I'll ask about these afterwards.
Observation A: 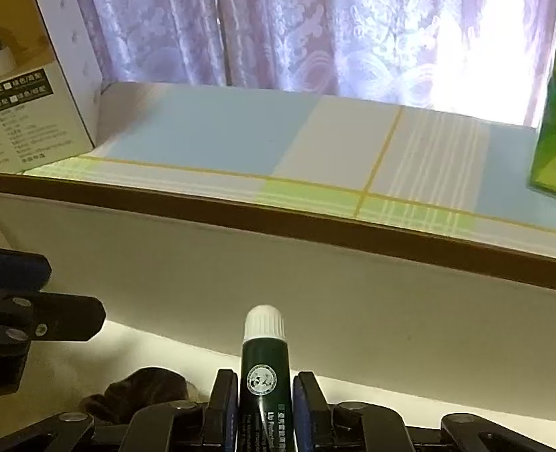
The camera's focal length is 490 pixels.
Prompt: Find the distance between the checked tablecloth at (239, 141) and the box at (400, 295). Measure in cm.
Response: about 24.0 cm

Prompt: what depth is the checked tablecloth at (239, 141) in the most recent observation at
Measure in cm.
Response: about 38.4 cm

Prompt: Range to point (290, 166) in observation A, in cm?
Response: about 35.7 cm

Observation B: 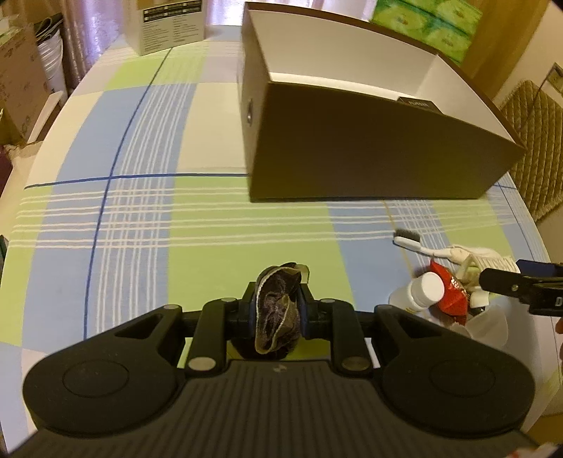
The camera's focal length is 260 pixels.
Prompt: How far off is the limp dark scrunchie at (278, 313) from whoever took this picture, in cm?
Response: about 12.0 cm

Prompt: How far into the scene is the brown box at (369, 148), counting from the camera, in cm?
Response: about 19.4 cm

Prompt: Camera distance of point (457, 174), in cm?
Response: about 24.5 cm

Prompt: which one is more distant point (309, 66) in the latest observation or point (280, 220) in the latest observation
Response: point (309, 66) in the latest observation

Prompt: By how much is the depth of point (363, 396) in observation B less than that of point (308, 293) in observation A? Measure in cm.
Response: 14.3 cm

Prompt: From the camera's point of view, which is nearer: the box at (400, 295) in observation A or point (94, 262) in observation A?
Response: the box at (400, 295) in observation A

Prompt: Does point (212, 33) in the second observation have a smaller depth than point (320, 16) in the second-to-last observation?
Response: yes

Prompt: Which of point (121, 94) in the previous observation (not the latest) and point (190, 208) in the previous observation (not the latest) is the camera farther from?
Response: point (121, 94) in the previous observation (not the latest)

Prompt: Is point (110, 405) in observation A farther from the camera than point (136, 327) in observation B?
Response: yes

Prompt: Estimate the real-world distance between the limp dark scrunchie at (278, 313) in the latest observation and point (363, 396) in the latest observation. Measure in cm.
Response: about 7.5 cm

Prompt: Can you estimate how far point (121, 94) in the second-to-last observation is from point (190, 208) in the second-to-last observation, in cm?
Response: about 32.3 cm

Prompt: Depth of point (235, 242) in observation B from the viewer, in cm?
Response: about 21.5 cm

